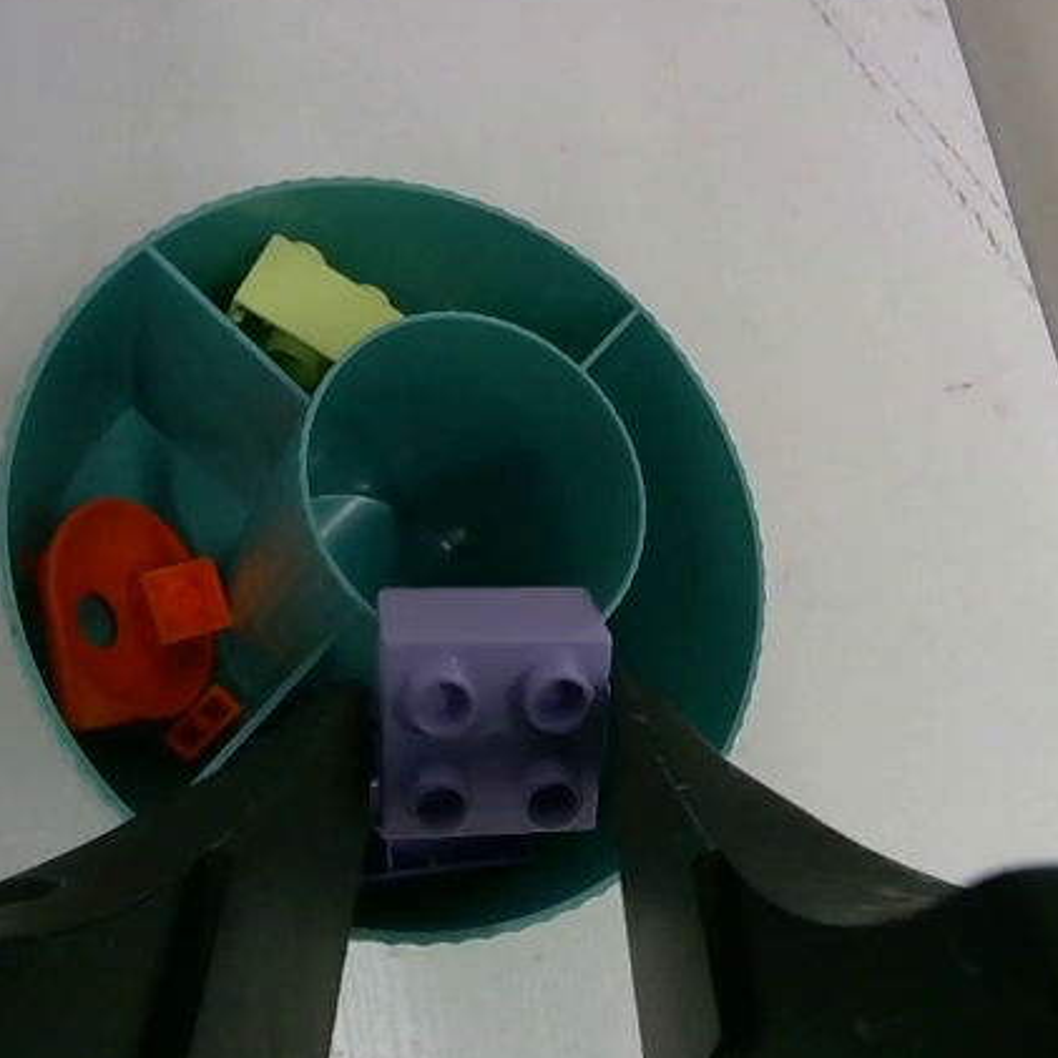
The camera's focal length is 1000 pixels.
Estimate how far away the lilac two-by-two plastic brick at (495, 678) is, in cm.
14.3
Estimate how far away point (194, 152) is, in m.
0.291
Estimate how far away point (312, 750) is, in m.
0.112
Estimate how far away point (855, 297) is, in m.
0.391
